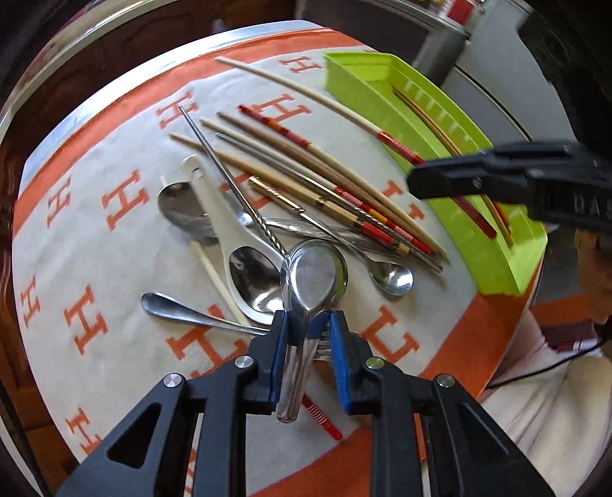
From the lens, the spot at (170,358) is about 5.2 inches away.
The distance from the camera to the spot at (285,414) is 4.3 inches.
Seen from the camera, the spot at (410,197) lies at a depth of 7.5 inches.
Looking at the spot at (461,293) and the spot at (336,397), what sits nearer the lens is the spot at (336,397).
